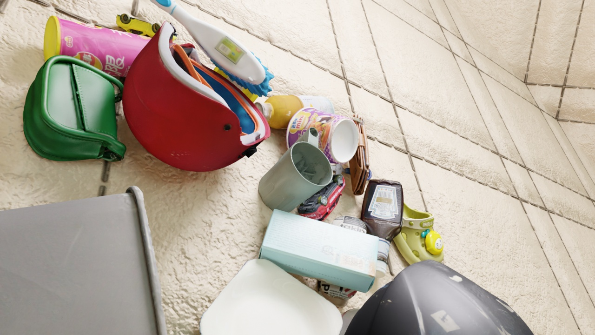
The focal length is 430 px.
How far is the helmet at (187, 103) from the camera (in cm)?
62.3
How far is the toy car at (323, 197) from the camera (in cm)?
76.8
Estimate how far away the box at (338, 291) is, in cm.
71.9
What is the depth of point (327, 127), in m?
0.74
